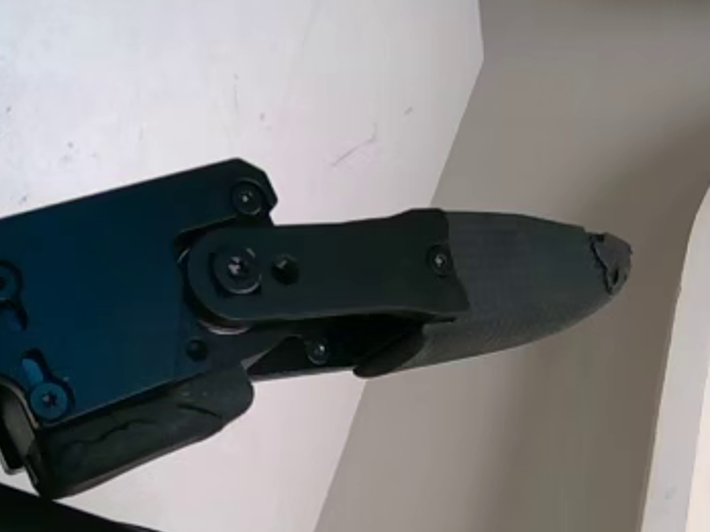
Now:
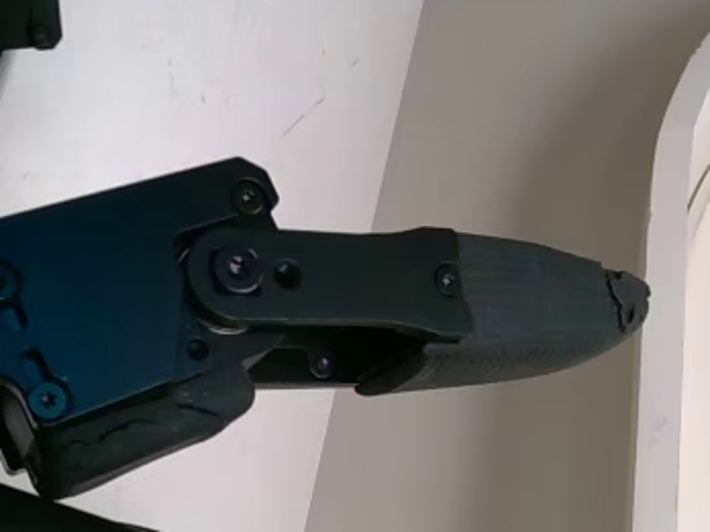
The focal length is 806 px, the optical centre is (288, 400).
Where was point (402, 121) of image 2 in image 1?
[450, 176]
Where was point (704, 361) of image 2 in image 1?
out of view
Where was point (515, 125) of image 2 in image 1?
[558, 193]
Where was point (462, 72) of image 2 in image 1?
[513, 137]
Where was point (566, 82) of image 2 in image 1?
[612, 158]
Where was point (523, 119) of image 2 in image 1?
[567, 188]
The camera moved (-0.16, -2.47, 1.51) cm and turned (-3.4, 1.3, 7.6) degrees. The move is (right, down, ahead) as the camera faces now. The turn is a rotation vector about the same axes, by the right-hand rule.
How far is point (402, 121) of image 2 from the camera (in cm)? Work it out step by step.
Same point in image 1: (450, 176)
Lens distortion: small
With the camera's turn undone = (450, 176) rotated by (3.4, -1.3, -7.6) degrees = (399, 106)
Parallax in y = 106 − 121 = -15 px
Pixels from centre = 106 − 400 = -294 px
Depth = (focal length × move down − pixels from centre × move ahead) / parallax = (806 × (-2.47) − (-294) × 1.51) / (-15) = (-1990.82 − (-443.94)) / (-15) = -1546.88 / (-15) = 103.1 cm
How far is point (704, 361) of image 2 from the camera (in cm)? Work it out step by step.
Same point in image 1: out of view, so can't triangulate
Depth ≈ 77.0 cm
